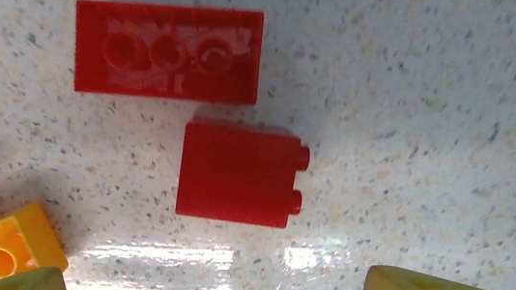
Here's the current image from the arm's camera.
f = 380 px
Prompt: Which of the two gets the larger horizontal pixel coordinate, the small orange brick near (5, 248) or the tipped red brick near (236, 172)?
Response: The tipped red brick.

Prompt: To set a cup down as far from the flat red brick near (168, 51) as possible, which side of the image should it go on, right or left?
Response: Right.

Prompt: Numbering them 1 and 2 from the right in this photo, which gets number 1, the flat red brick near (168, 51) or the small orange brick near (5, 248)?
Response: The flat red brick.

